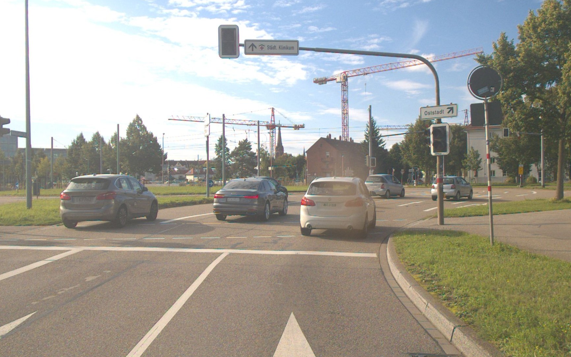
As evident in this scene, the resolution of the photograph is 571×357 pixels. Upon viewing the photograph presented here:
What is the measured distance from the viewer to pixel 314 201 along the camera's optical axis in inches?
533

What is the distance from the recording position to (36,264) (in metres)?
9.35

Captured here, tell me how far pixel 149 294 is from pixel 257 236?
7.00m

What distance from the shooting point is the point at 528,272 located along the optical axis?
24.8 ft

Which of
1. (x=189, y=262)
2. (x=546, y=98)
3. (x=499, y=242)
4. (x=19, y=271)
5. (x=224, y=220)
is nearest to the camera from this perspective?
(x=19, y=271)

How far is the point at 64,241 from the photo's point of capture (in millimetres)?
12726

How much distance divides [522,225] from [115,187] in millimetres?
11967

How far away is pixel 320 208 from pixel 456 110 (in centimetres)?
638

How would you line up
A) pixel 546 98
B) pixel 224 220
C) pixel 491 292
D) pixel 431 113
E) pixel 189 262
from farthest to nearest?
pixel 546 98
pixel 224 220
pixel 431 113
pixel 189 262
pixel 491 292

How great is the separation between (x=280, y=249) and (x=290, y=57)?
25.1ft

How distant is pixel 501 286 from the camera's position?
21.6ft

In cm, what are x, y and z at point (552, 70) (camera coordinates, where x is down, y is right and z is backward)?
(-493, 1281, -2530)

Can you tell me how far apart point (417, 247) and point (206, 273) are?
421 cm

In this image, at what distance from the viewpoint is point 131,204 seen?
649 inches

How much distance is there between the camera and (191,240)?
42.3ft

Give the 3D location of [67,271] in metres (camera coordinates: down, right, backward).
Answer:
(1.44, -3.56, -8.68)

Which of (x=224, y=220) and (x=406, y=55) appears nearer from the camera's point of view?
(x=406, y=55)

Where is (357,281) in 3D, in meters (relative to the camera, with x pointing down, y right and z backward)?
(1.50, 1.10, -8.11)

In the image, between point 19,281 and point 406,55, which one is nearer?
point 19,281

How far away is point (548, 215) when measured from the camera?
18.8 m

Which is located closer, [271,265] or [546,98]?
[271,265]

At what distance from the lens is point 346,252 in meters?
11.2

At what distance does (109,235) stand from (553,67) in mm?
24231
